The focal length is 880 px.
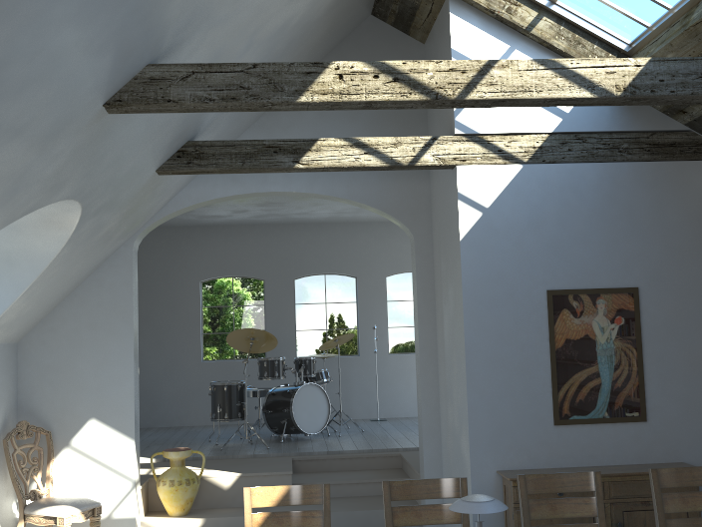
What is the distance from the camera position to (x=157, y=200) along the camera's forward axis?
25.0 ft

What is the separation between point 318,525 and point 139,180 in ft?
10.3

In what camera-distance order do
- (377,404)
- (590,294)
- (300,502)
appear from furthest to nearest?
(377,404) → (590,294) → (300,502)

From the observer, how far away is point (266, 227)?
13.3 metres

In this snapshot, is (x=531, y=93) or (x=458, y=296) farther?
(x=458, y=296)

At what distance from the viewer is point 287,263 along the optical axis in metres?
13.3

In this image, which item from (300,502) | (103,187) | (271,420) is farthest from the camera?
(271,420)

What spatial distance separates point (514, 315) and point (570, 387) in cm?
71

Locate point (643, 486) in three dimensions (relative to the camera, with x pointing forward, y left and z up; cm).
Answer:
(654, -215, -164)

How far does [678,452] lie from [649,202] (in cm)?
197

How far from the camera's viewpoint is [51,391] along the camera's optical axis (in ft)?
25.8

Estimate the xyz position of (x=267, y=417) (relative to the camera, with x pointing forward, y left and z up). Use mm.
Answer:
(10976, 1031, -1907)

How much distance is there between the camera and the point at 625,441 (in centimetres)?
690

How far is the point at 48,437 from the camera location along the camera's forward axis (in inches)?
305

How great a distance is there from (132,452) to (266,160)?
2.96 m

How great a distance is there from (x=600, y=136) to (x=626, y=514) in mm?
2916

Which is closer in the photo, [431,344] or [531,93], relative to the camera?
[531,93]

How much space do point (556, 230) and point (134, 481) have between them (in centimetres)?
425

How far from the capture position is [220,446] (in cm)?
1047

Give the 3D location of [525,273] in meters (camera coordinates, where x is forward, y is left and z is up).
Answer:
(6.94, -1.37, -0.08)

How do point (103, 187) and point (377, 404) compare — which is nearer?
point (103, 187)

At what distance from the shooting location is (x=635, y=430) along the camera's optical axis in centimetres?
691

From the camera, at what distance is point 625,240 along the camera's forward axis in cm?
702
